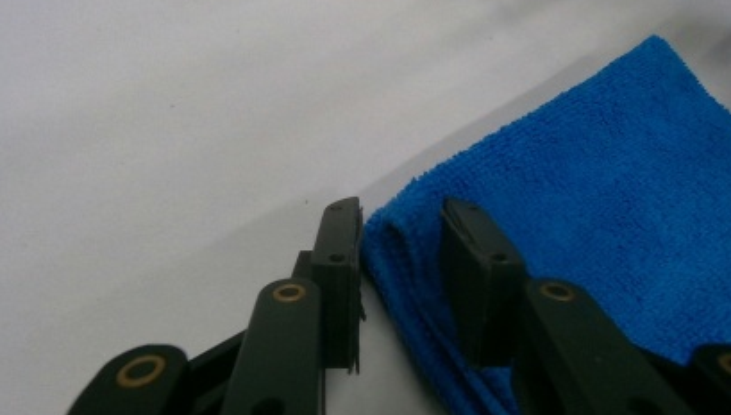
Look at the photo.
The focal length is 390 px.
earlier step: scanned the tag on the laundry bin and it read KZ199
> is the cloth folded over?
yes, it's folded
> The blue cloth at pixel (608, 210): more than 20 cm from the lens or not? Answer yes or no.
No.
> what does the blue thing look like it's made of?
fuzzy fabric, like microfiber or terry
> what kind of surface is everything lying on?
a plain, whitish surface
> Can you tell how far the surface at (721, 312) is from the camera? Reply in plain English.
Maybe 10.2 cm.
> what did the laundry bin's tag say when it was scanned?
KZ199
